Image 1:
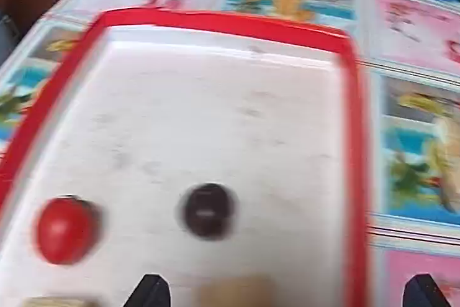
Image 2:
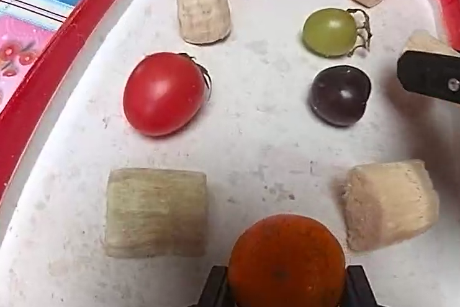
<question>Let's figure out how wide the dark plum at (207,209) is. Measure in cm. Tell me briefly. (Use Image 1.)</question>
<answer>Somewhere near 2.7 cm.</answer>
